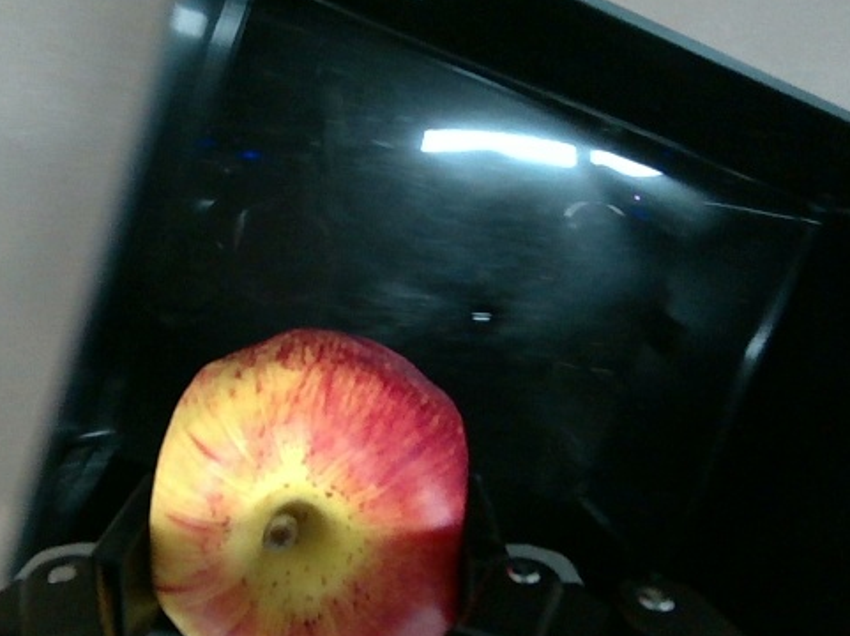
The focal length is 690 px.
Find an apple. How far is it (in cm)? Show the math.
Position in the image: (310, 492)
Endpoints: (153, 497), (461, 521)
Size in pixels = √((461 - 153)² + (521 - 497)²) = 309 px
Actual size ≈ 6.0 cm
Depth = focal length × actual size / size in pixels = 690 × 6.0 / 309 = 13.4 cm
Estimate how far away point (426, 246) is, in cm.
31.7
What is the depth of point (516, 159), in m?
0.316
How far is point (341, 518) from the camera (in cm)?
13.1
